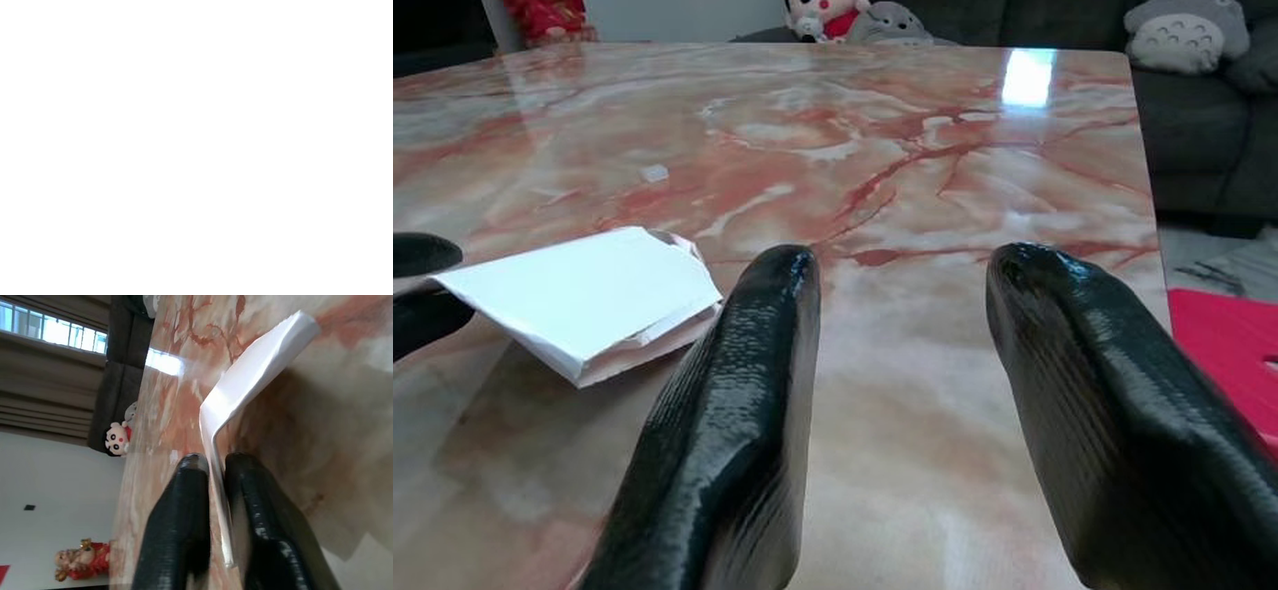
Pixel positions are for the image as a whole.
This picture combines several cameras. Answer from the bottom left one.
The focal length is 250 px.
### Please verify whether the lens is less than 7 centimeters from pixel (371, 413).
No.

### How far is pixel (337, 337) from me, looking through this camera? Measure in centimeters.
Close to 11.0 centimeters.

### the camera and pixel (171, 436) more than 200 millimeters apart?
Yes.

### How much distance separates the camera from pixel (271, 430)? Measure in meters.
Close to 0.142 meters.

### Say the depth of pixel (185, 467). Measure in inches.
3.3 inches, roughly.

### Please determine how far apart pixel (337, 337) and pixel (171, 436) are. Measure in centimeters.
24.7 centimeters or so.

